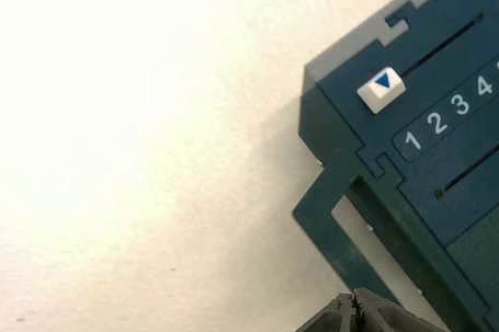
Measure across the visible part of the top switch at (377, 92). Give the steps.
Physical size ≈ 1.9 cm
Opposite edges: (365, 102), (398, 76)
Apparent size = sqrt((398 - 365)^2 + (102 - 76)^2) = 42 px
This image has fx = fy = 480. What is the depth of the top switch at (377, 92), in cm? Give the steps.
Distance = focal length * physical size / apparent size = 480 * 1.9 / 42 = 21.7 cm
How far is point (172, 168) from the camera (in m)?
0.318
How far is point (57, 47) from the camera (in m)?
0.315
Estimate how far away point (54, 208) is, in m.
0.312
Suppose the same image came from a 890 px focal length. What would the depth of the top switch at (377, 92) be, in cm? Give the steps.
Distance = focal length * physical size / apparent size = 890 * 1.9 / 42 = 40.3 cm
